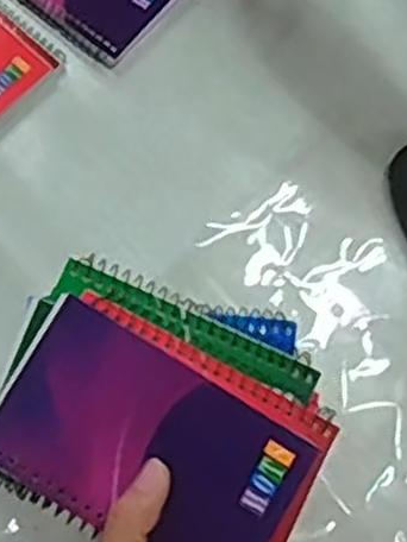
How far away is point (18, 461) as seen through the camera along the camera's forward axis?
1.242 ft

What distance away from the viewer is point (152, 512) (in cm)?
36.9

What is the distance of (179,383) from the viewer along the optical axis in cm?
38.4

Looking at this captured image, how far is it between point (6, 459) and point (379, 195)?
11.49 inches

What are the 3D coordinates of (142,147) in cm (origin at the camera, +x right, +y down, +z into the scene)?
(-3.9, -7.9, 54.5)

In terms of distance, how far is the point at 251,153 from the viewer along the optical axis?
55.4 cm

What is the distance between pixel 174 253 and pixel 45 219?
0.082 meters

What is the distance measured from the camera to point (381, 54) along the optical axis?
0.573 m

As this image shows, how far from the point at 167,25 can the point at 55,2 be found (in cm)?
7.9

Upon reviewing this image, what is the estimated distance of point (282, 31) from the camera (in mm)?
577

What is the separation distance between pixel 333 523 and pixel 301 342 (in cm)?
10.0

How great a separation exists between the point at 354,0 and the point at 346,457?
0.996 feet

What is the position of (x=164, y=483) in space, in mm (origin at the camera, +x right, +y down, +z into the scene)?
(-17, 90, 373)

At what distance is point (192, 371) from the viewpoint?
0.386 meters

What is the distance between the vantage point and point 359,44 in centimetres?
57.5

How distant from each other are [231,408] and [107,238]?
0.175m

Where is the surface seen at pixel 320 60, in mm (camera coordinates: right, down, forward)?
(79, -143, 572)

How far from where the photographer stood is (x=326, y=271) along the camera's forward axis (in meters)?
0.532
